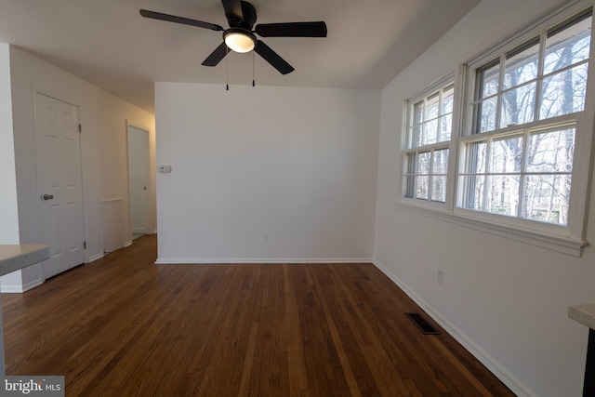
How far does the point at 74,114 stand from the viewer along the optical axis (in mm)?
3145

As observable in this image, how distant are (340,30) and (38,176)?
355cm

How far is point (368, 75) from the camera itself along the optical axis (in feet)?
9.75

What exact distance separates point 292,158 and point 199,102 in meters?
1.49

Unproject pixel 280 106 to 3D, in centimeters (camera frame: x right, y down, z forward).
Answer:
(-24, -130, 337)

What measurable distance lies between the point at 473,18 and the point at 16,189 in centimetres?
447

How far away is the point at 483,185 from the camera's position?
5.83 ft

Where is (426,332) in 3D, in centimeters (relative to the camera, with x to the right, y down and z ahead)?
(106, 110, 195)

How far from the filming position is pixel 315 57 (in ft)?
8.26

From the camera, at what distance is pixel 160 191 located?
3350 millimetres

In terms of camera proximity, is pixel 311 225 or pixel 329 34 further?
pixel 311 225

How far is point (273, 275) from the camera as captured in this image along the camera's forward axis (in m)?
3.06

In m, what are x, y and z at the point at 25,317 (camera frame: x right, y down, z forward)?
(-2.36, 1.03, 2.06)

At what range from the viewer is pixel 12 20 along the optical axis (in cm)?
200

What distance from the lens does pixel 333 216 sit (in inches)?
139

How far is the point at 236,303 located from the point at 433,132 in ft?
8.63

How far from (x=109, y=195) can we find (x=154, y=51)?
2.54 metres

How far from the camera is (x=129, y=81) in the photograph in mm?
3221

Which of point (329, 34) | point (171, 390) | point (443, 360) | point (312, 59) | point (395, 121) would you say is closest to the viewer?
point (171, 390)

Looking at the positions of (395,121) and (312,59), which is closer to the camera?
(312,59)

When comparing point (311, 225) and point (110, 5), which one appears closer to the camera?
point (110, 5)

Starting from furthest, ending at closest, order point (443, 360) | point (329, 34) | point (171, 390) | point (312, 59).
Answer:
point (312, 59) > point (329, 34) > point (443, 360) > point (171, 390)

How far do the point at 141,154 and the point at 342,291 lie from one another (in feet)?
15.8
